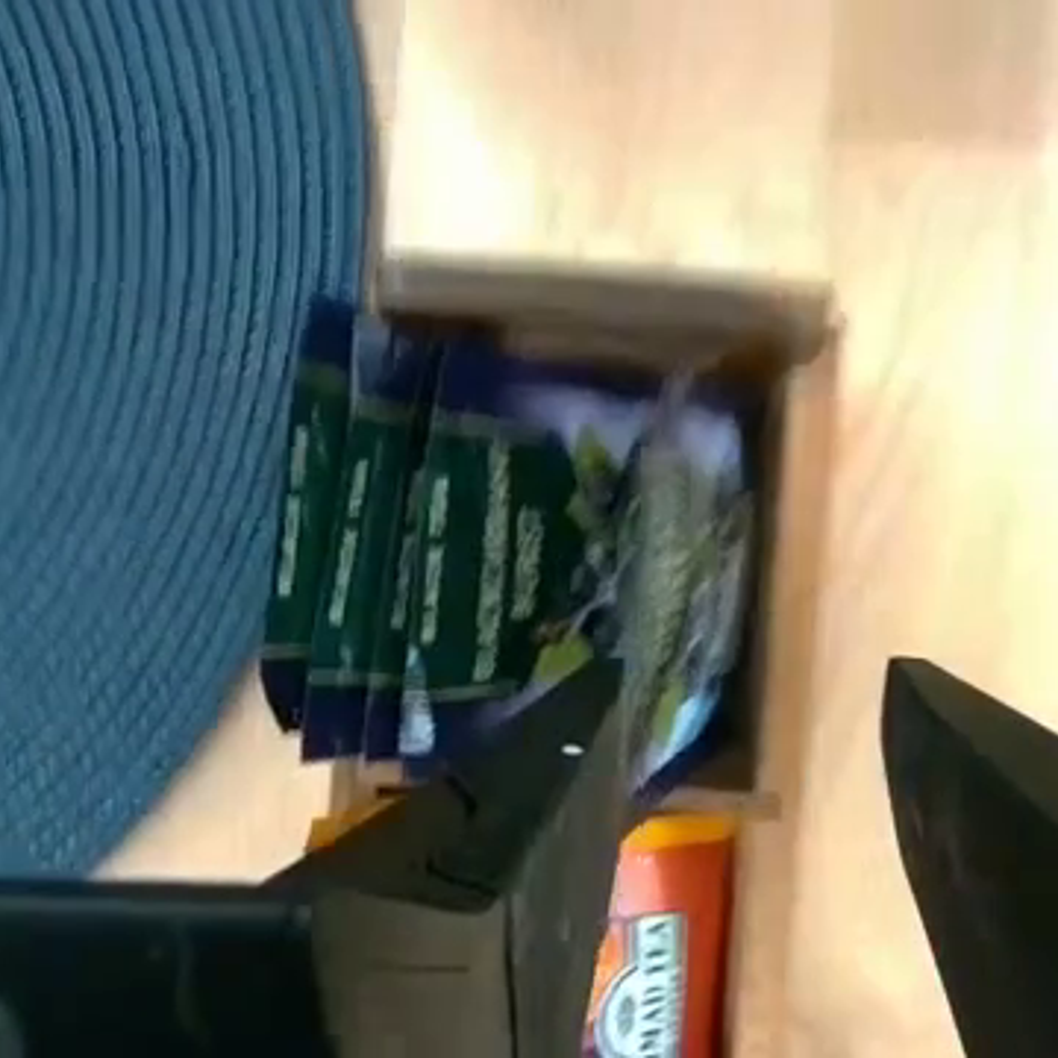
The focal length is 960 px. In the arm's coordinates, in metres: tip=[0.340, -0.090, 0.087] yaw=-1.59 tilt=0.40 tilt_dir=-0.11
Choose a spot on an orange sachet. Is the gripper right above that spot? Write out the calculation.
Orange sachet: pixel (648, 938)
Going straight down, the gripper lands at: (702, 667)
Offset right in the picture: about -0.009 m
Offset up in the picture: about -0.048 m
Picture right, in the arm's axes = (cos(yaw), sin(yaw)) = (cos(-1.59), sin(-1.59)) = (-0.019, -1.000)
Picture up, in the arm's axes = (-sin(yaw), cos(yaw)) = (1.000, -0.019)
Move = offset right * picture right + offset up * picture up = -0.009 * (-0.019, -1.000) + (-0.048) * (1.000, -0.019) = (-0.048, 0.010) m
Goal = tip + move = (0.340, -0.090) + (-0.048, 0.010) = (0.292, -0.080) m
Distance to move = sqrt((-0.048)^2 + 0.010^2) = 0.049 m
Lined up (within 0.02 m)? 0.049 >= 0.02, so no
